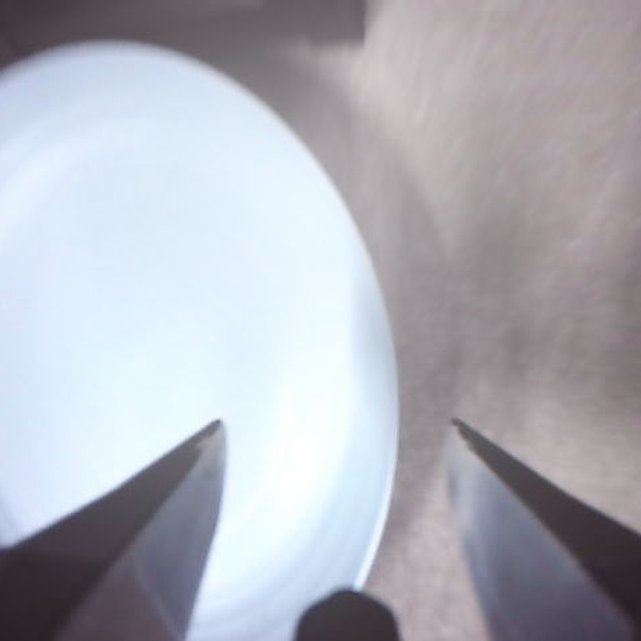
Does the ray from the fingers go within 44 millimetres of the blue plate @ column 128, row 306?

nope

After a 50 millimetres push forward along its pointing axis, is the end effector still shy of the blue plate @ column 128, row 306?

yep

